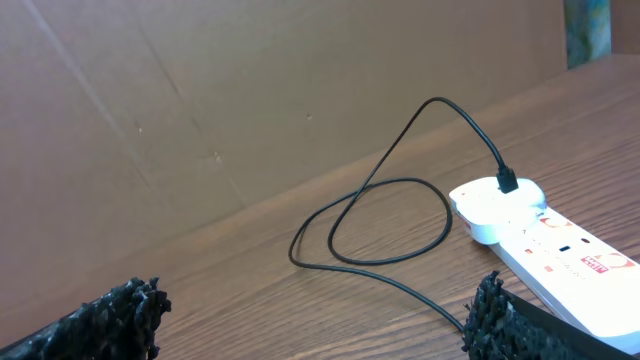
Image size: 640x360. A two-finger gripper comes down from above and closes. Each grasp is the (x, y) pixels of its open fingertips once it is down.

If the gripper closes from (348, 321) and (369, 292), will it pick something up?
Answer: No

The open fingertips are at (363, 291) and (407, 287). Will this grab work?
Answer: No

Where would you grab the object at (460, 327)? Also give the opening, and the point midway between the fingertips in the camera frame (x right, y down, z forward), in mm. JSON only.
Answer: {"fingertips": [[379, 300], [395, 277]], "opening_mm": 31, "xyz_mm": [69, 109, 319]}

